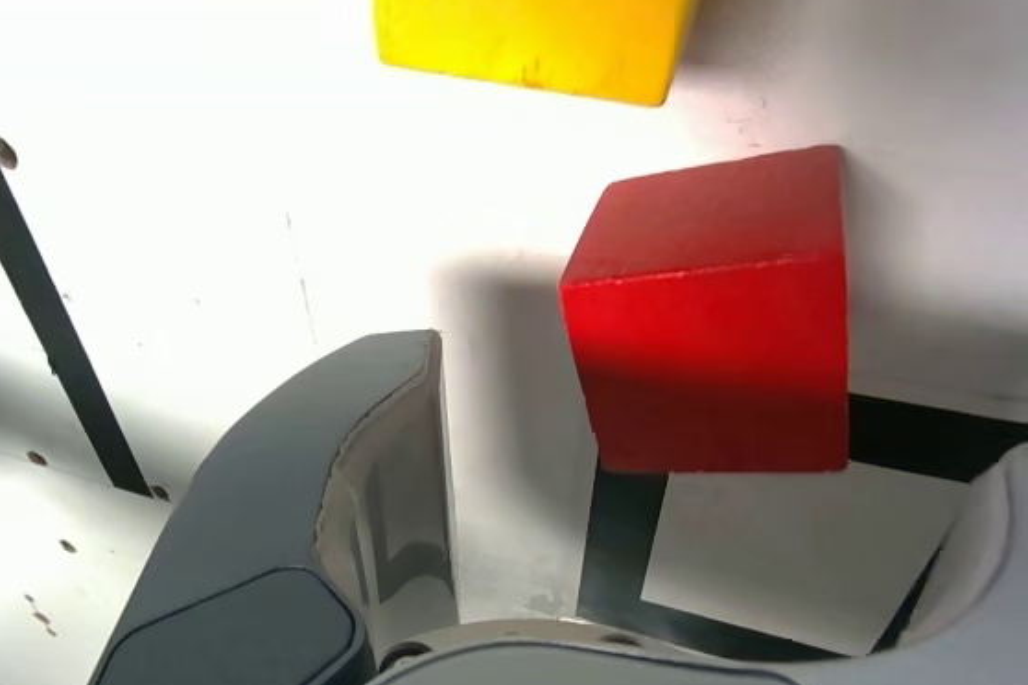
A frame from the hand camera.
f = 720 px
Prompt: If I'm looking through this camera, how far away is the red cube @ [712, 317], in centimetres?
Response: roughly 10.6 centimetres

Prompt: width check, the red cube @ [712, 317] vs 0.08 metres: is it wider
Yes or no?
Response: no

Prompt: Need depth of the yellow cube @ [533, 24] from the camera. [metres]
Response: roughly 0.089 metres

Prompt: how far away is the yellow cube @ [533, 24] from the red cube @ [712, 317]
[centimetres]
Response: roughly 4.8 centimetres

